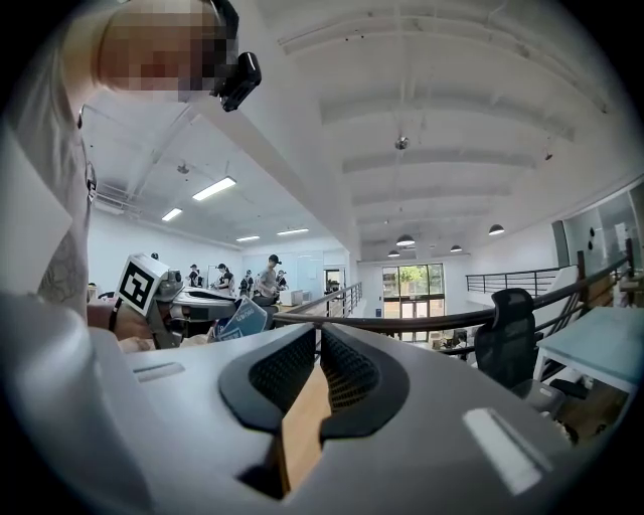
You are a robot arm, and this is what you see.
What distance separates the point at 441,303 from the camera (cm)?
594.8 cm.

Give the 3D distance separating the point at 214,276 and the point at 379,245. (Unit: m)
7.286 m.

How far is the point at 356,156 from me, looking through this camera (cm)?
294.3 cm.

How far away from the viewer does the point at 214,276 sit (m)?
5.601 m.

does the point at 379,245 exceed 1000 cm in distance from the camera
No.

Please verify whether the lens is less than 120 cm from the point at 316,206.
No.

